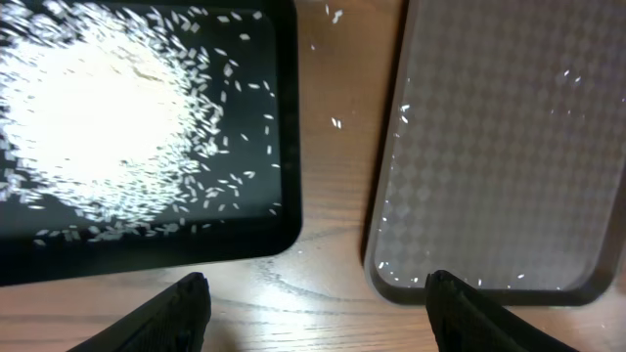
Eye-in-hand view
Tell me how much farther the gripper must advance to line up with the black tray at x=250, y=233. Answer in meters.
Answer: 0.141 m ahead.
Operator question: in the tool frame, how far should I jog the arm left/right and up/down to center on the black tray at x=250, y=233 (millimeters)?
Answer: Move the gripper 52 mm to the left and 83 mm down.
